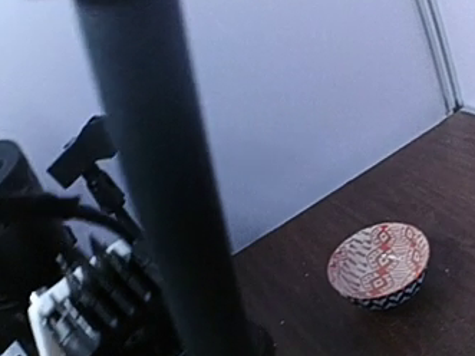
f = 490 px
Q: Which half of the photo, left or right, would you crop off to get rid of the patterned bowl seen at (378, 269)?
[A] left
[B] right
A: B
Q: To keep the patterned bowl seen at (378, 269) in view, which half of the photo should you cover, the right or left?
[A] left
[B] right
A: A
